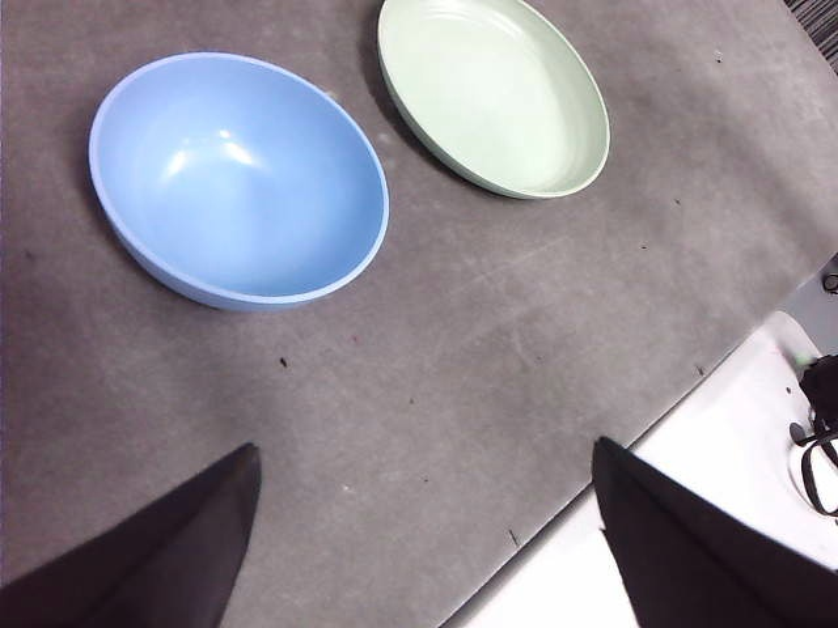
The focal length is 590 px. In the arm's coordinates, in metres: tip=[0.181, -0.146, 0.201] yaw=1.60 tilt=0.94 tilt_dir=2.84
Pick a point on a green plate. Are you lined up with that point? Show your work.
Green plate: at (492, 88)
Where the gripper would land if it went straight down: (266, 562)
Offset right in the picture ~ 0.126 m
Offset up in the picture ~ 0.352 m
Picture right, in the arm's axes = (cos(yaw), sin(yaw)) = (cos(1.60), sin(1.60)) = (-0.029, 1.000)
Picture up, in the arm's axes = (-sin(yaw), cos(yaw)) = (-1.000, -0.029)
Move = offset right * picture right + offset up * picture up = 0.126 * (-0.029, 1.000) + 0.352 * (-1.000, -0.029) = (-0.356, 0.116) m
Goal = tip + move = (0.181, -0.146) + (-0.356, 0.116) = (-0.175, -0.030) m
Length of the move = sqrt((-0.356)**2 + 0.116**2) = 0.374 m
Lined up (within 0.02 m)? 0.374 >= 0.02, so no
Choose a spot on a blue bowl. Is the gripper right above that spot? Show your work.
Blue bowl: at (240, 183)
Where the gripper would land if it went straight down: (266, 562)
Offset right in the picture ~ -0.043 m
Offset up in the picture ~ 0.189 m
Picture right, in the arm's axes = (cos(yaw), sin(yaw)) = (cos(1.60), sin(1.60)) = (-0.029, 1.000)
Picture up, in the arm's axes = (-sin(yaw), cos(yaw)) = (-1.000, -0.029)
Move = offset right * picture right + offset up * picture up = -0.043 * (-0.029, 1.000) + 0.189 * (-1.000, -0.029) = (-0.188, -0.048) m
Goal = tip + move = (0.181, -0.146) + (-0.188, -0.048) = (-0.007, -0.194) m
Length of the move = sqrt((-0.188)**2 + (-0.048)**2) = 0.194 m
Lined up (within 0.02 m)? 0.194 >= 0.02, so no
